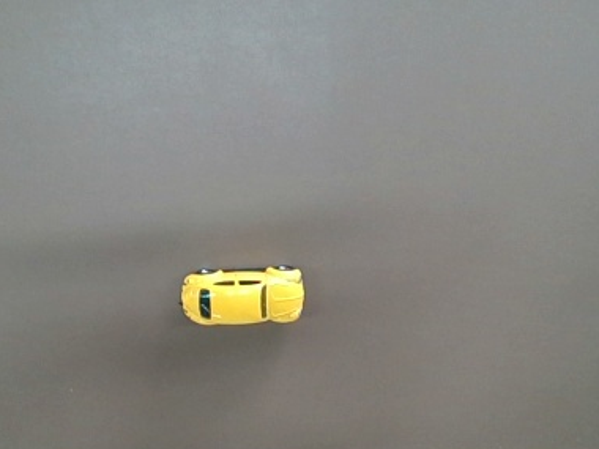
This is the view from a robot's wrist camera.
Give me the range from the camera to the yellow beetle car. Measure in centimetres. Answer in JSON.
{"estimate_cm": 51.1}
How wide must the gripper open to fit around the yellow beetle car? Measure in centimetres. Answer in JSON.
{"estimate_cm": 4.5}
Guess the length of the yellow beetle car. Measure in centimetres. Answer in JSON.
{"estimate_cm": 10.7}
